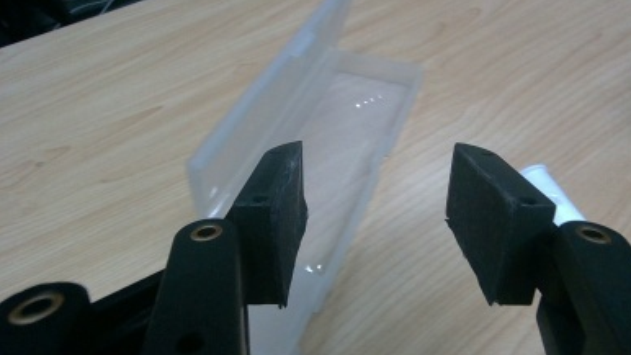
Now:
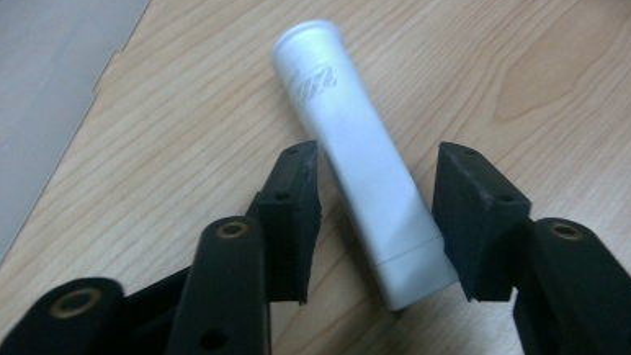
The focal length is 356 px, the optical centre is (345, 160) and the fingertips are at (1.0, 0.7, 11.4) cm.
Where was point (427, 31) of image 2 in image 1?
[592, 172]
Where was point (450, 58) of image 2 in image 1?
[610, 192]
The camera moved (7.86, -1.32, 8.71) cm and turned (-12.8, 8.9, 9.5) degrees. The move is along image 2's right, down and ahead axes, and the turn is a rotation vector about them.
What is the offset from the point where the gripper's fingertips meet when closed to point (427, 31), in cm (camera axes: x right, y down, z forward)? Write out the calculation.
Same point in image 1: (592, 172)
Lens distortion: small
Corrected for the turn = (592, 172) rotated by (12.8, -8.9, -9.5) degrees = (516, 60)
Shift in x = 516 - 427 = 89 px
Pixels from centre = 516 - 345 = 171 px
Depth = (focal length × move right - pixels from centre × move ahead) / shift = (356 × 7.86 - 171 × 8.71) / 89 = (2798.16 - 1489.41) / 89 = 1308.75 / 89 = 14.7 cm
Right of the camera = (x - centre x) × depth / focal length = (427 - 345) × 14.7 / 356 = 3.4 cm
Down from the camera = (y - centre y) × depth / focal length = (31 - 160) × 14.7 / 356 = -5.3 cm
From the fingertips = (right, down, depth) - fingertips = (3.4, -5.3, 14.7) - (1.0, 0.7, 11.4) = (2.4, -6.0, 3.3) cm
Between the fingers? no
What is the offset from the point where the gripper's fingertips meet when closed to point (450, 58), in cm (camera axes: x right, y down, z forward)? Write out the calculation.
Same point in image 1: (610, 192)
Lens distortion: small
Corrected for the turn = (610, 192) rotated by (12.8, -8.9, -9.5) degrees = (531, 76)
Shift in x = 531 - 450 = 81 px
Pixels from centre = 531 - 345 = 186 px
Depth = (focal length × move right - pixels from centre × move ahead) / shift = (356 × 7.86 - 186 × 8.71) / 81 = (2798.16 - 1620.06) / 81 = 1178.1 / 81 = 14.5 cm
Right of the camera = (x - centre x) × depth / focal length = (450 - 345) × 14.5 / 356 = 4.3 cm
Down from the camera = (y - centre y) × depth / focal length = (58 - 160) × 14.5 / 356 = -4.2 cm
From the fingertips = (right, down, depth) - fingertips = (4.3, -4.2, 14.5) - (1.0, 0.7, 11.4) = (3.3, -4.9, 3.1) cm
Between the fingers? no
